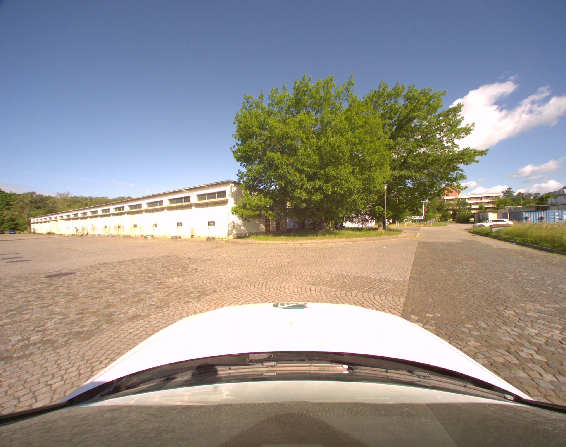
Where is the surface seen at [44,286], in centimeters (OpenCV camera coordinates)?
(-622, 162, 543)

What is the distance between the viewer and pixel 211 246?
15.0 m

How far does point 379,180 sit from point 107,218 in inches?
1781

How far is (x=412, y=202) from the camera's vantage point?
2566 cm

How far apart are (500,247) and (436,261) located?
294 inches

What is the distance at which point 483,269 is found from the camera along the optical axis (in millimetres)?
6433

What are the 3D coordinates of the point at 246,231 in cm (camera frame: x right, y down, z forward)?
(-418, 90, 2213)

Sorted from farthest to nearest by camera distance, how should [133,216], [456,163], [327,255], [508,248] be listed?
[133,216] → [456,163] → [508,248] → [327,255]

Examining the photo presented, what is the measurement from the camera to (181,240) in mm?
20066

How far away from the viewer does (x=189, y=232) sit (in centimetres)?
2451

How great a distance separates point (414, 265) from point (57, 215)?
268ft

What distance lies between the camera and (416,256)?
9.06m

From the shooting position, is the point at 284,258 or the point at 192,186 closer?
the point at 284,258

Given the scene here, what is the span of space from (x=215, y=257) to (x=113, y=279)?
160 inches

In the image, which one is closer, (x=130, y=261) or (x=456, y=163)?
(x=130, y=261)

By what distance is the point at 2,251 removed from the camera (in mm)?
15084

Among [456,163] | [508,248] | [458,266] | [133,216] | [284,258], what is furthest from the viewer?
[133,216]

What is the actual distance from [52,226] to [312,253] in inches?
3129

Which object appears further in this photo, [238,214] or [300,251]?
[238,214]

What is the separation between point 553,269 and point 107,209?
5159cm

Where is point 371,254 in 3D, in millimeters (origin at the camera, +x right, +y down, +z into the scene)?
(4024, 1493, 10034)

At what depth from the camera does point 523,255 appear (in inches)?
362

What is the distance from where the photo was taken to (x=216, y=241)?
18.6 m
